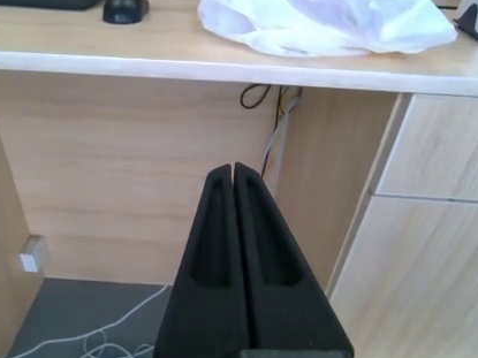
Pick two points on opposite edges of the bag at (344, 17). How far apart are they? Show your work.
True size ≈ 24.6 cm
Edges: (199, 17), (445, 17)
Apparent size = 445 - 199 = 246 px
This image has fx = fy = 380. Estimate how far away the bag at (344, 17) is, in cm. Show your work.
Distance = focal length · true size / apparent size = 380 · 24.6 / 246 = 38.0 cm
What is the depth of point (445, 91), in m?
0.38
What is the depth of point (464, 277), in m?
0.58
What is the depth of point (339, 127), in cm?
57.6
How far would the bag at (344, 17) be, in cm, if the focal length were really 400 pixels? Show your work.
Distance = focal length · true size / apparent size = 400 · 24.6 / 246 = 40.0 cm
